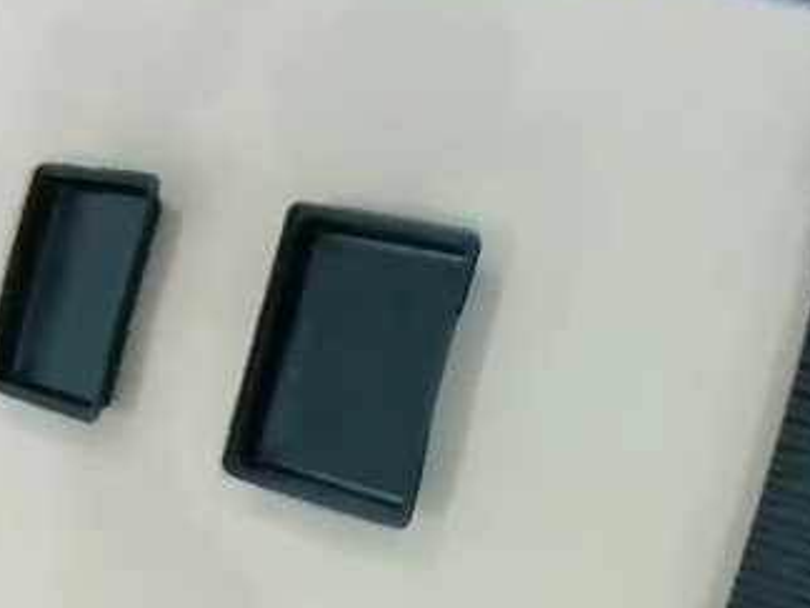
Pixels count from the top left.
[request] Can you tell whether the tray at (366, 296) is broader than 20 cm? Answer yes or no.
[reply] No
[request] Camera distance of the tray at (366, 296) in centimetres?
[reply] Around 58.7 cm
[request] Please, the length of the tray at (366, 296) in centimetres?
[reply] Around 18.8 cm
